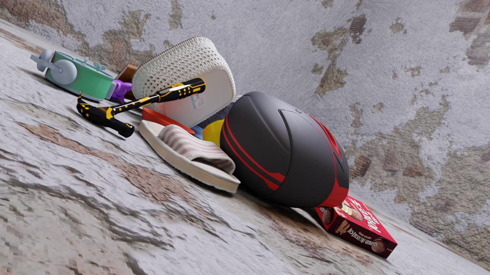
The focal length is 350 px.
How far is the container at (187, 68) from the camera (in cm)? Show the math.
Opposite edges: (145, 107), (222, 57)
True size across the view ≈ 23.3 cm
Size in pixels = √((222 − 145)² + (107 − 57)²) = 92 px
Depth = focal length × true size / size in pixels = 350 × 23.3 / 92 = 88.6 cm
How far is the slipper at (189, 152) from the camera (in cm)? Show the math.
Opposite edges: (139, 129), (238, 180)
True size across the view ≈ 18.6 cm
Size in pixels = √((238 − 139)² + (180 − 129)²) = 111 px
Depth = focal length × true size / size in pixels = 350 × 18.6 / 111 = 58.6 cm
